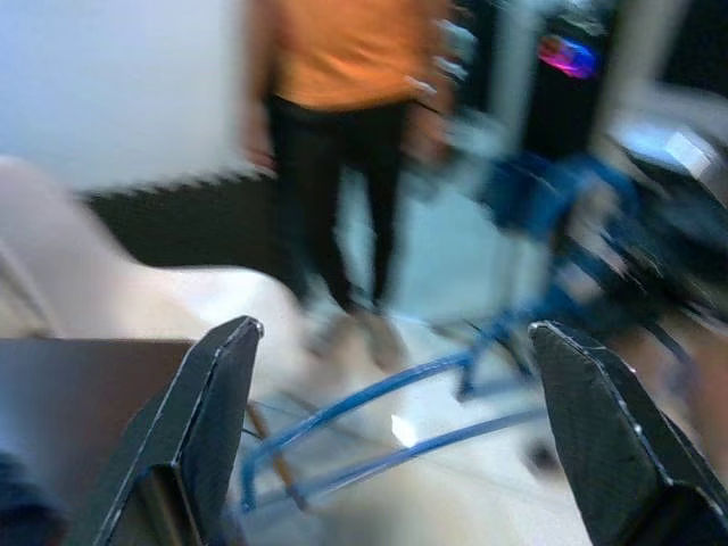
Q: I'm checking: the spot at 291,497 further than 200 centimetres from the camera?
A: Nope
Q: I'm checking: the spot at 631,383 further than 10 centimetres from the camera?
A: Nope
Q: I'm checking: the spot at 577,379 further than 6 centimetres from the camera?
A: Yep
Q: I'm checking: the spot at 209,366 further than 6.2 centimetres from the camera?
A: Yep
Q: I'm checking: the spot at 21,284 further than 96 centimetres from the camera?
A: Nope
